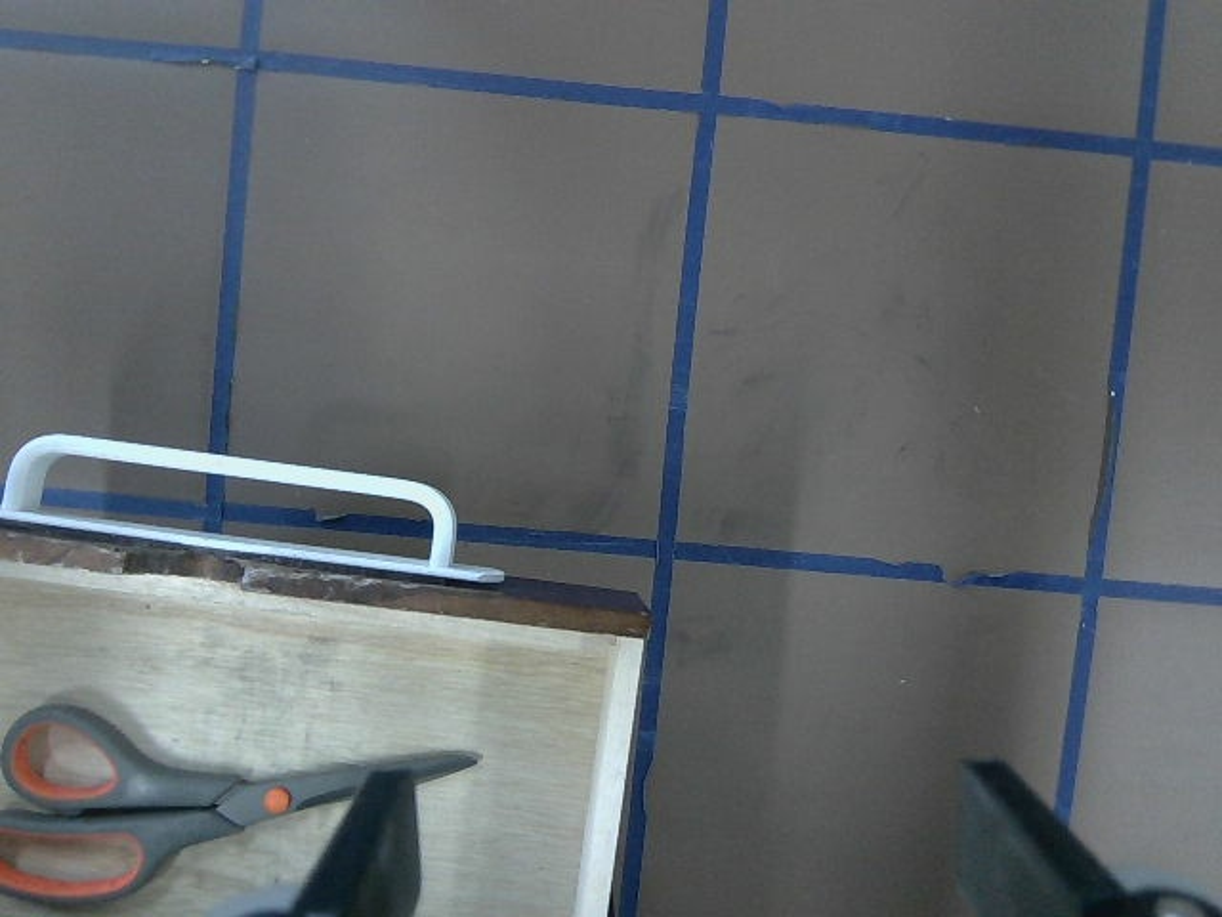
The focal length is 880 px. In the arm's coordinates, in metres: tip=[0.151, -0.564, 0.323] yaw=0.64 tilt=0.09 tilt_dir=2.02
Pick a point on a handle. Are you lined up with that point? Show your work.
Handle: at (41, 453)
Where the gripper would land: (644, 626)
Gap right in the picture ≈ -0.223 m
Gap up in the picture ≈ 0.062 m
Picture right, in the arm's axes = (cos(yaw), sin(yaw)) = (cos(0.64), sin(0.64)) = (0.802, 0.597)
Picture up, in the arm's axes = (-sin(yaw), cos(yaw)) = (-0.597, 0.802)
Move = gap right × picture right + gap up × picture up = -0.223 × (0.802, 0.597) + 0.062 × (-0.597, 0.802) = (-0.216, -0.083) m
Goal = tip + move = (0.151, -0.564) + (-0.216, -0.083) = (-0.065, -0.647) m
Distance to move = √((-0.216)² + (-0.083)²) = 0.231 m
Lined up (within 0.02 m)? 0.231 ≥ 0.02, so no
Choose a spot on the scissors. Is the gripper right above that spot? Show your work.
Scissors: at (128, 810)
Where the gripper would land: (644, 626)
Gap right in the picture ≈ -0.207 m
Gap up in the picture ≈ -0.082 m
Picture right, in the arm's axes = (cos(yaw), sin(yaw)) = (cos(0.64), sin(0.64)) = (0.802, 0.597)
Picture up, in the arm's axes = (-sin(yaw), cos(yaw)) = (-0.597, 0.802)
Move = gap right × picture right + gap up × picture up = -0.207 × (0.802, 0.597) + (-0.082) × (-0.597, 0.802) = (-0.117, -0.189) m
Goal = tip + move = (0.151, -0.564) + (-0.117, -0.189) = (0.034, -0.753) m
Distance to move = √((-0.117)² + (-0.189)²) = 0.222 m
Lined up (within 0.02 m)? 0.222 ≥ 0.02, so no
